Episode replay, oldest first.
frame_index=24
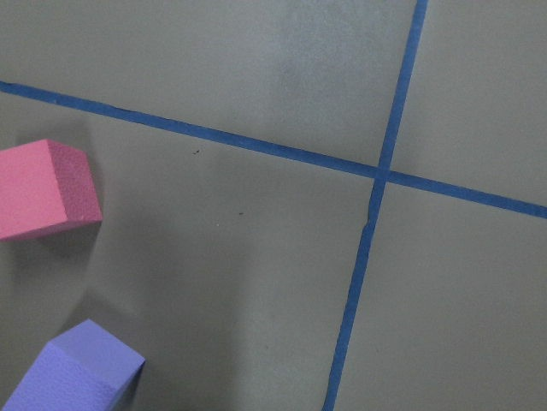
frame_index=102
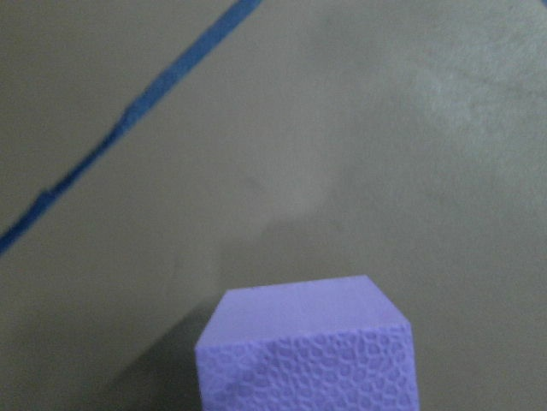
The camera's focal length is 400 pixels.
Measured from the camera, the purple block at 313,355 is 0.114 metres away.
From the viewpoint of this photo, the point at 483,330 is 0.194 metres away.
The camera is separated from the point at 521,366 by 0.193 metres.
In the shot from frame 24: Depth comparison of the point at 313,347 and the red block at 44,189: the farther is the point at 313,347.
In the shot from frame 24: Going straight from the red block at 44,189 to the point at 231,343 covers 0.186 metres.
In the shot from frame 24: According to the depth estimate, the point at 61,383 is 0.271 metres from the camera.
